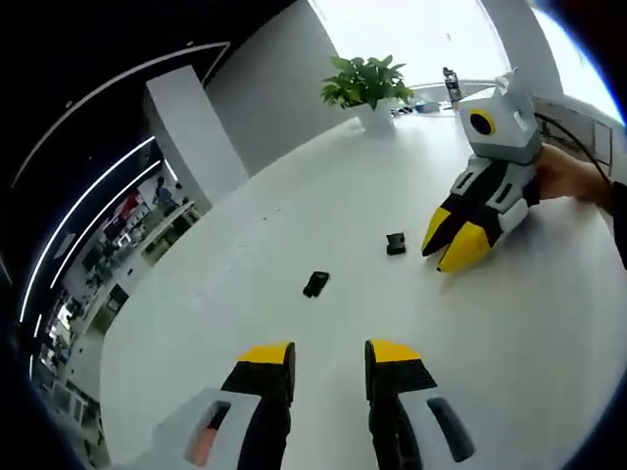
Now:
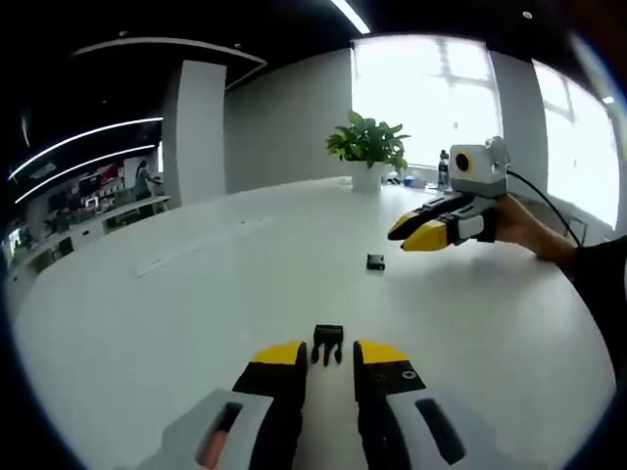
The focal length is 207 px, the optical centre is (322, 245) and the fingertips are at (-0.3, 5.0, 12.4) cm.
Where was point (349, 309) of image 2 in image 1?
[371, 309]
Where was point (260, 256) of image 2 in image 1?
[284, 259]
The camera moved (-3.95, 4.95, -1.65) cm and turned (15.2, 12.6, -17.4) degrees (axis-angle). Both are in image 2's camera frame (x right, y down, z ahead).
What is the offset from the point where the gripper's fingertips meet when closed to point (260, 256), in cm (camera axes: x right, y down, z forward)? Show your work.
Same point in image 1: (284, 259)
Lens distortion: small
Without the rotation = (284, 259) rotated by (-15.2, -12.6, 17.4) degrees = (220, 298)
Disparity in y = 298 - 256 = 42 px
Pixels from centre = 298 - 245 = 53 px
Depth = (focal length × move down - pixels from centre × move ahead) / disparity = (207 × 4.95 - 53 × (-1.65)) / 42 = (1024.65 - (-87.45)) / 42 = 1112.1 / 42 = 26.5 cm
Right of the camera ≈ -8.2 cm
Down from the camera ≈ 1.4 cm
From the fingertips = (right, down, depth) - fingertips = (-8.2, 1.4, 26.5) - (-0.3, 5.0, 12.4) = (-7.9, -3.6, 14.1) cm
Would closing now pinch that exact spot? no
